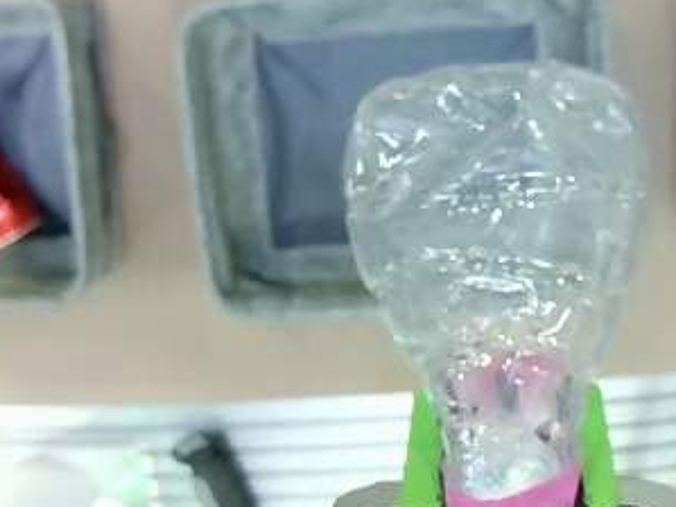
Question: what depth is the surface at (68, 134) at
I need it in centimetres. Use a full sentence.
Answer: Looking through the camera, the surface at (68, 134) is about 54.7 centimetres away.

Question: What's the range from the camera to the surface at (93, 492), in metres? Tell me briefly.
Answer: The surface at (93, 492) is at a depth of 0.877 metres.

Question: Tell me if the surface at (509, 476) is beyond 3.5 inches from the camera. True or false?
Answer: True.

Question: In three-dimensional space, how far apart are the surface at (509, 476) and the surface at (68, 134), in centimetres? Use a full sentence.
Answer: The segment joining the surface at (509, 476) and the surface at (68, 134) has a length of 49.1 centimetres.

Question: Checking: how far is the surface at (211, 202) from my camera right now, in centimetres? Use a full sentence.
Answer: The camera is separated from the surface at (211, 202) by 58.2 centimetres.

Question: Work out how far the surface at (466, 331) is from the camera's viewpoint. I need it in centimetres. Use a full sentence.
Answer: In camera coordinates, the surface at (466, 331) has a depth of 11.9 centimetres.

